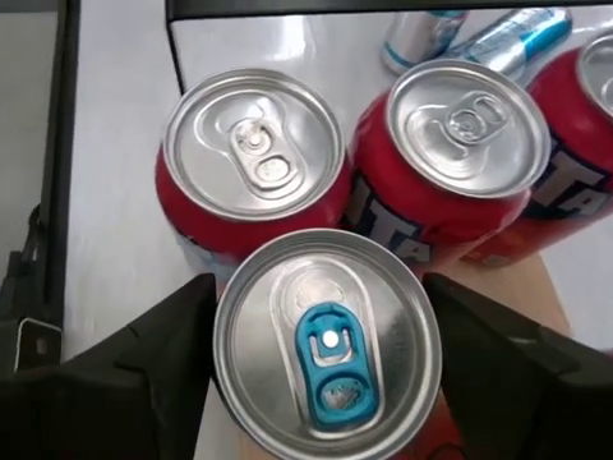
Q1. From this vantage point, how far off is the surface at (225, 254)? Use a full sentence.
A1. In camera coordinates, the surface at (225, 254) has a depth of 12.8 centimetres.

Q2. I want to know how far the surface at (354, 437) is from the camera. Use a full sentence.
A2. The camera is separated from the surface at (354, 437) by 9.1 centimetres.

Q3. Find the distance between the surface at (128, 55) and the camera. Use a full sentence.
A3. The distance from the camera to the surface at (128, 55) is 33.7 centimetres.

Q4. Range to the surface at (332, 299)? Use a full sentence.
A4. The surface at (332, 299) sits 10.1 centimetres from the camera.

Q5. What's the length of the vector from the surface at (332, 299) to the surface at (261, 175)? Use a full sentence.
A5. Measured point to point, the surface at (332, 299) and the surface at (261, 175) are 4.4 centimetres apart.

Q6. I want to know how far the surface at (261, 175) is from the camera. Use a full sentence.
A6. Along the camera's viewing axis, the surface at (261, 175) is 12.2 centimetres out.

